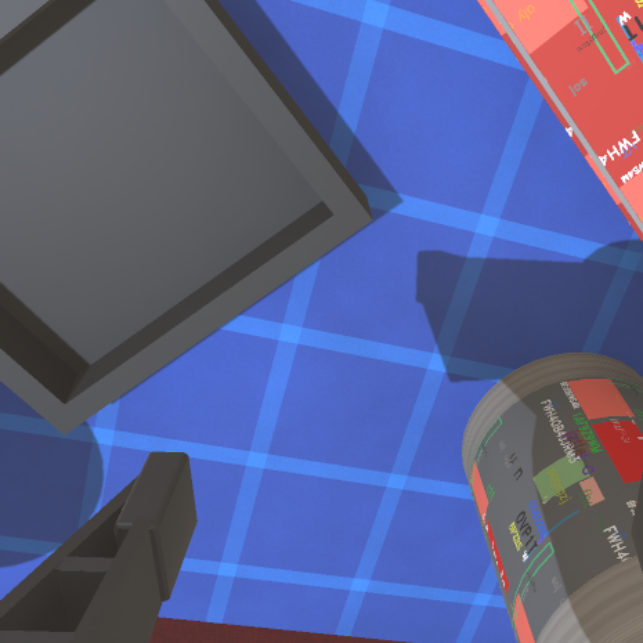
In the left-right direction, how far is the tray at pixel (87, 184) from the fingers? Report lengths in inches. Just about 3.4 in to the left.
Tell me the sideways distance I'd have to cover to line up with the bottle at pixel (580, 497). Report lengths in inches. It comes to 1.6 in to the right.
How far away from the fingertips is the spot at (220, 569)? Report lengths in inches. That's about 6.7 in.
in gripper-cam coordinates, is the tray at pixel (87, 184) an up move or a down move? Up, in the camera frame.
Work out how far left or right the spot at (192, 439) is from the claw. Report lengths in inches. 2.8 in to the left.
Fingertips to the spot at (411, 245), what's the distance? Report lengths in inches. The gap is 4.5 in.
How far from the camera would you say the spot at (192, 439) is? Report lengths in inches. I'd estimate 10.1 in.
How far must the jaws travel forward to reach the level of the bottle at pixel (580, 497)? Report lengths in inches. Something like 2.2 in.
